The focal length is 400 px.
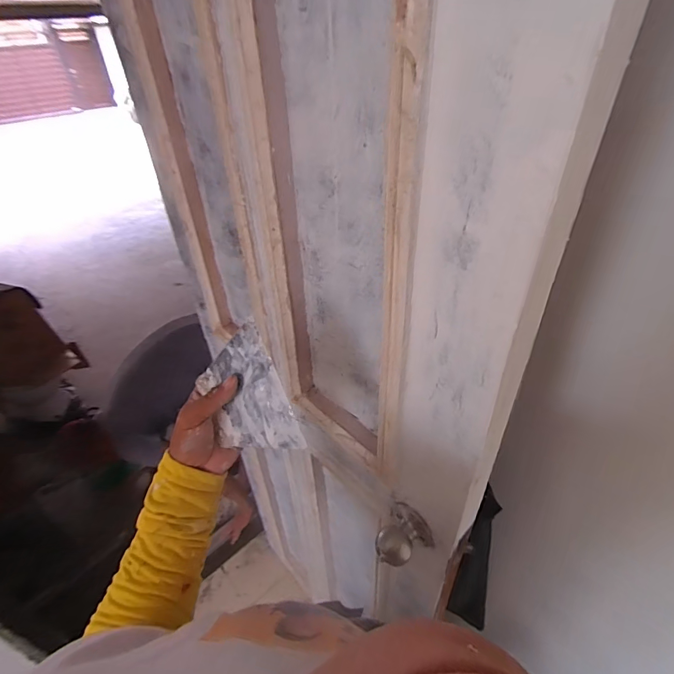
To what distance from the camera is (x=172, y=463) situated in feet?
1.37

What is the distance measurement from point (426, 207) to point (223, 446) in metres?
0.32

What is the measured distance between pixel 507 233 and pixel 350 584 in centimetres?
102.2

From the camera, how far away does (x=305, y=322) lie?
22.92 inches

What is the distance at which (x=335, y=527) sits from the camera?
94.9 cm

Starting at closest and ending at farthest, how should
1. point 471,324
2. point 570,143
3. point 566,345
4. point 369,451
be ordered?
point 570,143
point 471,324
point 566,345
point 369,451

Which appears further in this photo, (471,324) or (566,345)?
(566,345)

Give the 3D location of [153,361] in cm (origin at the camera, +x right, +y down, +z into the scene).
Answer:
(-68.6, 9.0, 149.9)

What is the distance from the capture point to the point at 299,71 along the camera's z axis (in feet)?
1.25

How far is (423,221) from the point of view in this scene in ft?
1.04

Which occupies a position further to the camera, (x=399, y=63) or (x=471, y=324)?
(x=471, y=324)

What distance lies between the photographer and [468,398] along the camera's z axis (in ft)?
1.20

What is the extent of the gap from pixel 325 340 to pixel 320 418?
140mm

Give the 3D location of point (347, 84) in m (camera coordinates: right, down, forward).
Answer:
(0.009, -0.219, 0.347)

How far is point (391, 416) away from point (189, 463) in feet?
0.73

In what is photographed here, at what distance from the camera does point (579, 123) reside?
21.5 cm

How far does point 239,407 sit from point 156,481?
0.12m

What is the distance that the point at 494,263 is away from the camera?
28.6 centimetres

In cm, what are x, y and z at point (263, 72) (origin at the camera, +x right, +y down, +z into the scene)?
(-7.0, -25.2, 38.2)

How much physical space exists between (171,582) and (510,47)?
0.53 metres

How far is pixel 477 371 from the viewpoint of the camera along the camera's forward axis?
0.34 metres

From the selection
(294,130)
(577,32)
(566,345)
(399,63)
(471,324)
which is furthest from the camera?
(566,345)

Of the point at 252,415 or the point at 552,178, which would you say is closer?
the point at 552,178
